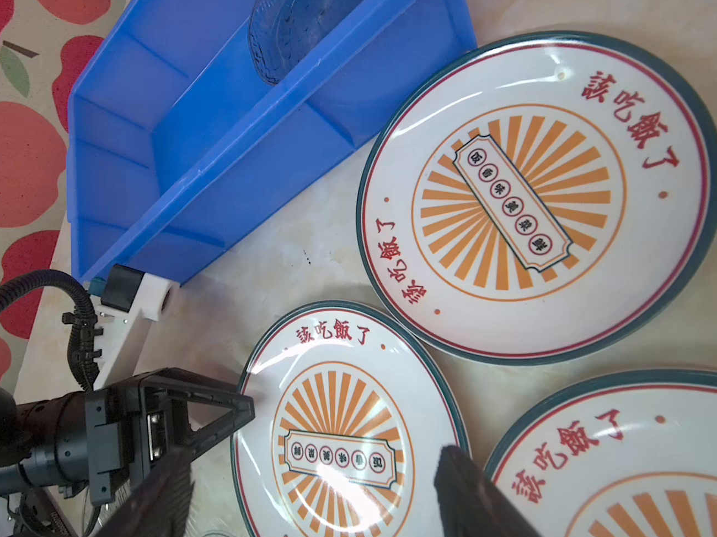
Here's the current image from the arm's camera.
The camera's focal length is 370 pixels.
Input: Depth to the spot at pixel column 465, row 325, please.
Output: Maybe 0.226 metres.
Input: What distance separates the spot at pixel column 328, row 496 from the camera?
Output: Around 0.260 metres.
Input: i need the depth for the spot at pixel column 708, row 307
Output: I'd say 0.190 metres.
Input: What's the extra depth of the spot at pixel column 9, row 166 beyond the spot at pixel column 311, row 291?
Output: It's 0.231 metres deeper.
